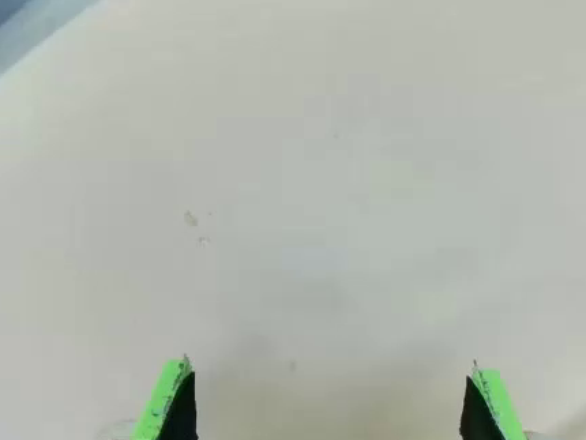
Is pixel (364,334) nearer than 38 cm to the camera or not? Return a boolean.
True

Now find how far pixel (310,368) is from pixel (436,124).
13.8 cm.

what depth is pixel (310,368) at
23.3 cm.

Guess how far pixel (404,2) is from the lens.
25.8 cm.

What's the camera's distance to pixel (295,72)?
26.1 cm.

